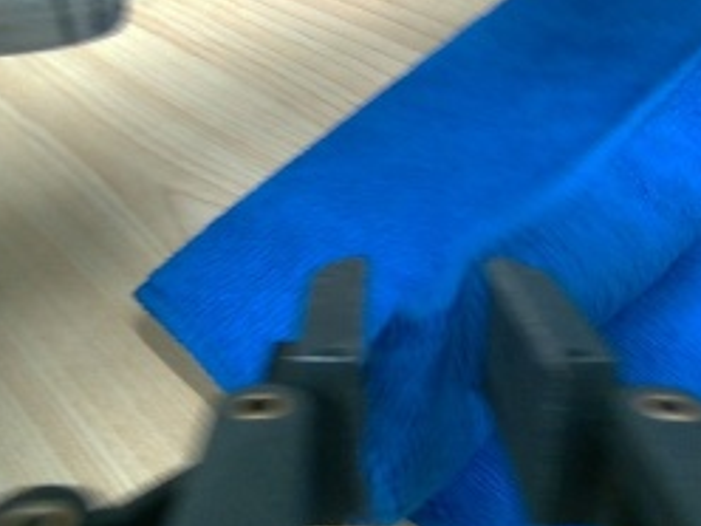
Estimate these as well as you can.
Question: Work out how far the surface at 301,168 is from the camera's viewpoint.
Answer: about 0.195 meters

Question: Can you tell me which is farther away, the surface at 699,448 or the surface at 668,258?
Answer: the surface at 668,258

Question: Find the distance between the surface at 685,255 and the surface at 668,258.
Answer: about 0.013 meters

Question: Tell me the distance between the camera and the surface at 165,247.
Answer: about 0.199 meters

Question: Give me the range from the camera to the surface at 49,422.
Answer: about 0.167 meters

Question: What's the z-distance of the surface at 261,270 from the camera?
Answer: about 0.173 meters

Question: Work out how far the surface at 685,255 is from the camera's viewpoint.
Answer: about 0.167 meters

